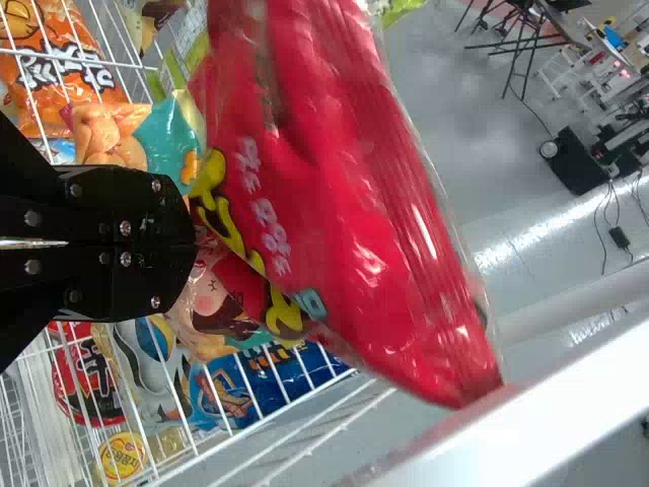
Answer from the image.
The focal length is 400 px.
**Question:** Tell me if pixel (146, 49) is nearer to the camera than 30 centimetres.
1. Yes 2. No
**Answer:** 2

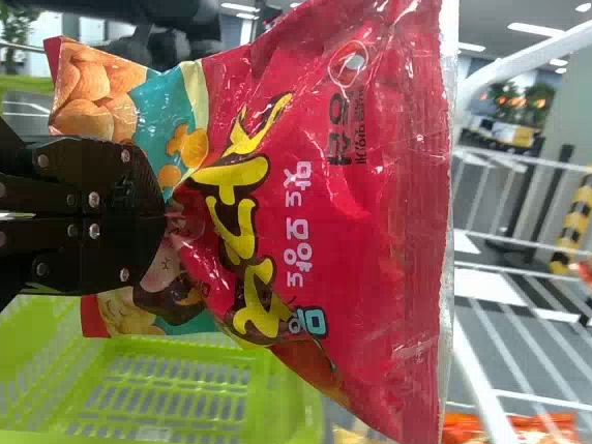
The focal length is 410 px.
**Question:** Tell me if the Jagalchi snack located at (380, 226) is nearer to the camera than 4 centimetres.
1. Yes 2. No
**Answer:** 2

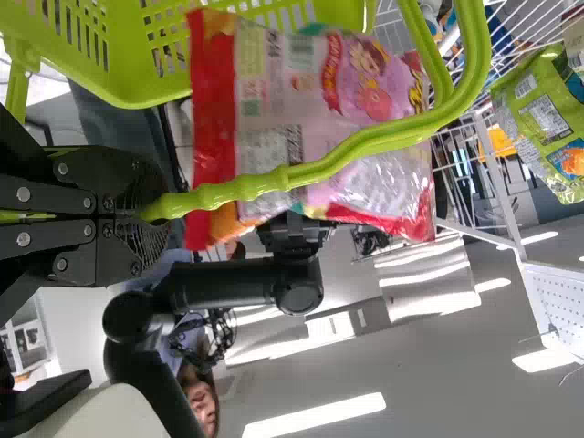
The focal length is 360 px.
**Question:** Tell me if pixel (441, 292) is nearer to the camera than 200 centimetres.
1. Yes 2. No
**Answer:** 2

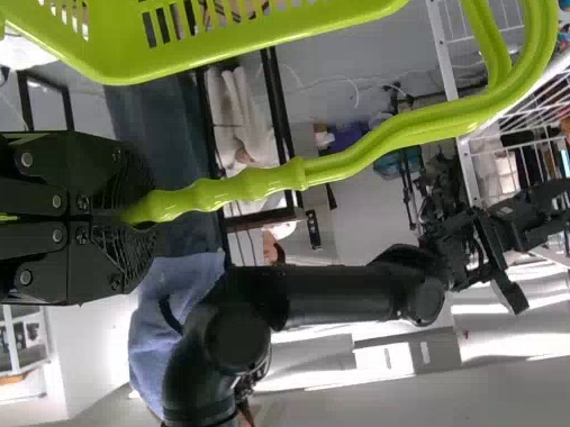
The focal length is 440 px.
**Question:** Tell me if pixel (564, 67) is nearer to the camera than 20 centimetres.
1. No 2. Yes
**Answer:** 1

